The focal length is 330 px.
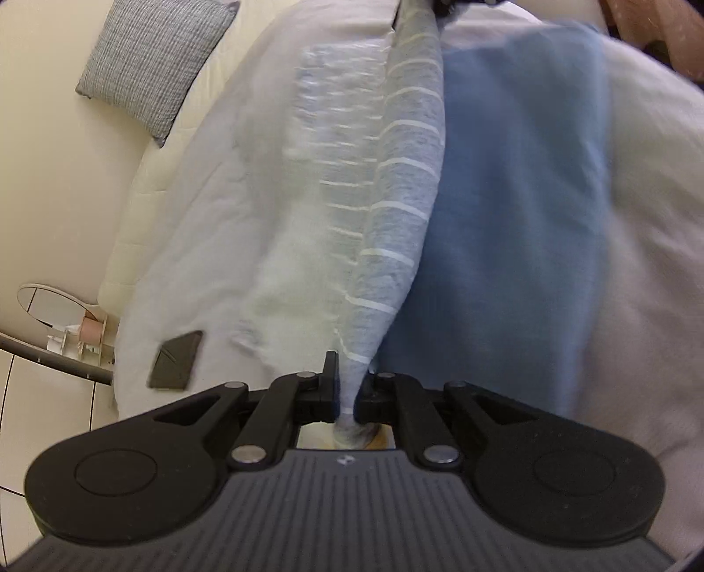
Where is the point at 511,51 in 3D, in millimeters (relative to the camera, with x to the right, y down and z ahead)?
(95, -140, 140)

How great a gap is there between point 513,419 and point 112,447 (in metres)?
0.099

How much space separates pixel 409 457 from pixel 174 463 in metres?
0.049

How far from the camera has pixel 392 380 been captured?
0.104 meters

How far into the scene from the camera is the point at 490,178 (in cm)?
13.7

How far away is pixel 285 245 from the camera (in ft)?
0.783

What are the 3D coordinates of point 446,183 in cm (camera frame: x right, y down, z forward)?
(4.7, -5.2, 15.1)

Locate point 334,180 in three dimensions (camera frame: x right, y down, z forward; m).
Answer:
(-0.011, -0.072, 0.212)

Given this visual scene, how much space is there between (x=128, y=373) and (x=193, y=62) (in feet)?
2.286

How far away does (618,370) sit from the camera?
0.086m

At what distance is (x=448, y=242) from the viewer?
144 mm

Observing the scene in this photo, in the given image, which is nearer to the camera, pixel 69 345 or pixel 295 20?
pixel 295 20

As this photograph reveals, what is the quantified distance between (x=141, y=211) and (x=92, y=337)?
921mm

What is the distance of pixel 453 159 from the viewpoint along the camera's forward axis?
0.152 metres

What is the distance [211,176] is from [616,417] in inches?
23.17

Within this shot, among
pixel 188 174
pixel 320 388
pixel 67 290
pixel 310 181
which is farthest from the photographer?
pixel 67 290

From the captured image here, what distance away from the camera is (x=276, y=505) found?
0.158 ft

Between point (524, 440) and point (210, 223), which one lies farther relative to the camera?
point (210, 223)

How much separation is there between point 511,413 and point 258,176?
37.1cm

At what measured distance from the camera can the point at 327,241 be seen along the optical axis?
0.205 meters

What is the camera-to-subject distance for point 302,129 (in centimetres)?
23.8

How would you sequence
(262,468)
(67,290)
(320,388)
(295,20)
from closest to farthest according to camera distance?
1. (262,468)
2. (320,388)
3. (295,20)
4. (67,290)

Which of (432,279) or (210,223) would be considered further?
(210,223)
